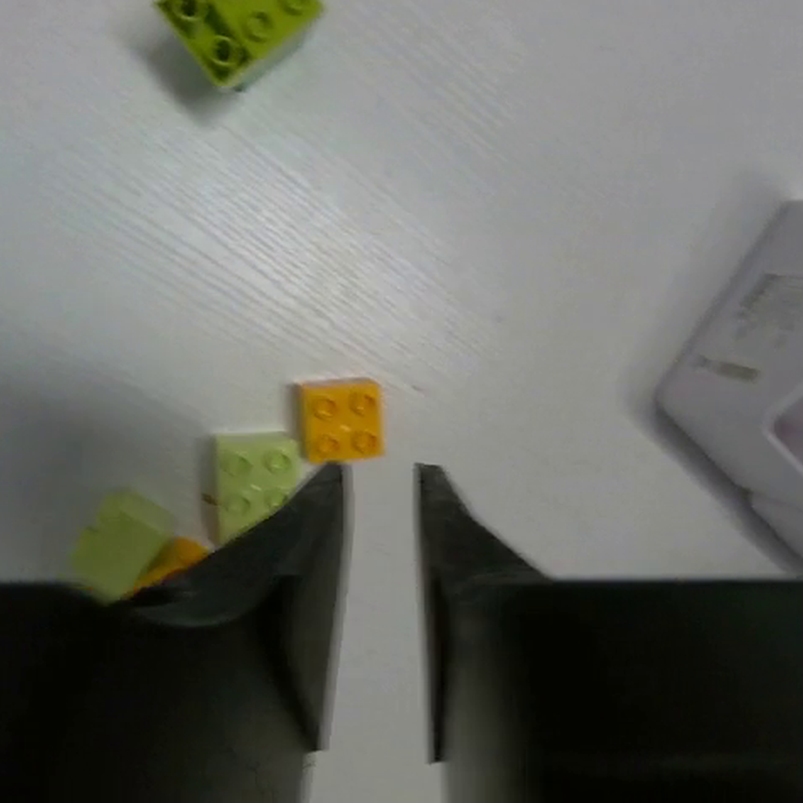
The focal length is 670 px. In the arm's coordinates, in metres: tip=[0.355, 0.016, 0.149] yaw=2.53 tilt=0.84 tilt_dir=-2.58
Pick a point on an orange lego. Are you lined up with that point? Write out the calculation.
Orange lego: pixel (340, 409)
Going straight down, the gripper lands at: (262, 402)
Error right in the image ≈ 0.028 m
Error up in the image ≈ -0.002 m
Image right, in the arm's axes = (cos(yaw), sin(yaw)) = (cos(2.53), sin(2.53)) = (-0.819, 0.574)
Image up, in the arm's axes = (-sin(yaw), cos(yaw)) = (-0.574, -0.819)
Move = error right × image right + error up × image up = 0.028 × (-0.819, 0.574) + (-0.002) × (-0.574, -0.819) = (-0.022, 0.018) m
New position = tip + move = (0.355, 0.016) + (-0.022, 0.018) = (0.333, 0.034) m
Length of the move = √((-0.022)² + 0.018²) = 0.028 m
Lined up (within 0.02 m)? 0.028 ≥ 0.02, so no
